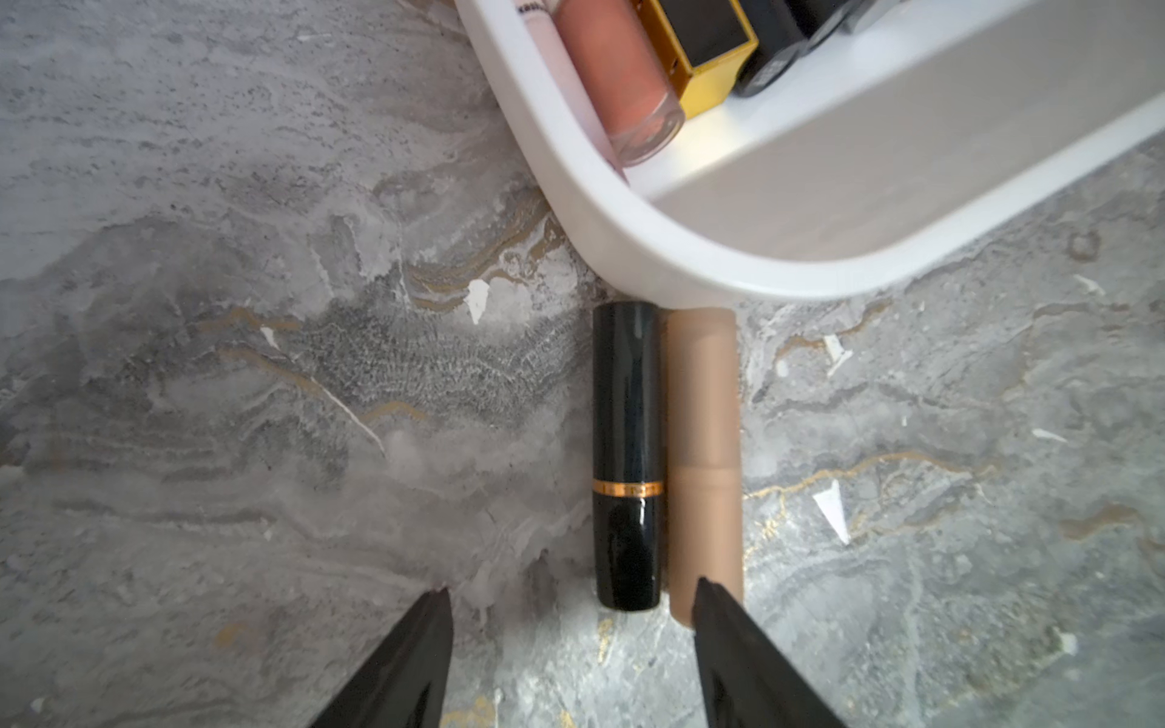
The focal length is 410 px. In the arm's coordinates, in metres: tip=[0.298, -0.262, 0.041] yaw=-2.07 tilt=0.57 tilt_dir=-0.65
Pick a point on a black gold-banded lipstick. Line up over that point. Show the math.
Black gold-banded lipstick: pixel (628, 398)
Where the gripper would land: (564, 560)
Gap right in the picture ≈ 0.016 m
Gap up in the picture ≈ 0.045 m
Picture right, in the arm's axes = (cos(yaw), sin(yaw)) = (cos(-2.07), sin(-2.07)) = (-0.479, -0.878)
Picture up, in the arm's axes = (-sin(yaw), cos(yaw)) = (0.878, -0.479)
Move = gap right · picture right + gap up · picture up = 0.016 · (-0.479, -0.878) + 0.045 · (0.878, -0.479) = (0.032, -0.036) m
Goal = tip + move = (0.298, -0.262) + (0.032, -0.036) = (0.330, -0.298) m
Distance to move = √(0.032² + (-0.036)²) = 0.048 m
Lined up before the move (within 0.02 m)? 0.048 ≥ 0.02, so no
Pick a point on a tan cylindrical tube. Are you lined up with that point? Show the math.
Tan cylindrical tube: pixel (705, 522)
Where the gripper would land: (564, 560)
Gap right in the picture ≈ 0.037 m
Gap up in the picture ≈ 0.014 m
Picture right, in the arm's axes = (cos(yaw), sin(yaw)) = (cos(-2.07), sin(-2.07)) = (-0.479, -0.878)
Picture up, in the arm's axes = (-sin(yaw), cos(yaw)) = (0.878, -0.479)
Move = gap right · picture right + gap up · picture up = 0.037 · (-0.479, -0.878) + 0.014 · (0.878, -0.479) = (-0.005, -0.039) m
Goal = tip + move = (0.298, -0.262) + (-0.005, -0.039) = (0.293, -0.301) m
Distance to move = √((-0.005)² + (-0.039)²) = 0.039 m
Lined up (within 0.02 m)? 0.039 ≥ 0.02, so no
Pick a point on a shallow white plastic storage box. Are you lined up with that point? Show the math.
Shallow white plastic storage box: pixel (855, 147)
Where the gripper would land: (564, 560)
Gap right in the picture ≈ 0.096 m
Gap up in the picture ≈ 0.123 m
Picture right, in the arm's axes = (cos(yaw), sin(yaw)) = (cos(-2.07), sin(-2.07)) = (-0.479, -0.878)
Picture up, in the arm's axes = (-sin(yaw), cos(yaw)) = (0.878, -0.479)
Move = gap right · picture right + gap up · picture up = 0.096 · (-0.479, -0.878) + 0.123 · (0.878, -0.479) = (0.062, -0.143) m
Goal = tip + move = (0.298, -0.262) + (0.062, -0.143) = (0.360, -0.405) m
Distance to move = √(0.062² + (-0.143)²) = 0.156 m
Lined up (within 0.02 m)? 0.156 ≥ 0.02, so no
